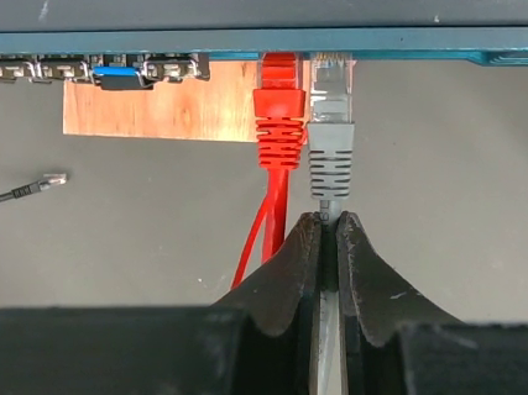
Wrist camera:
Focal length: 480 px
| sideways offset of the switch port at (280, 41) from fingertips | 1cm to the left. |
| the switch port at (280, 41) distance from viewpoint | 11cm. |
| left or right the plug at (280, 111) | Left. |
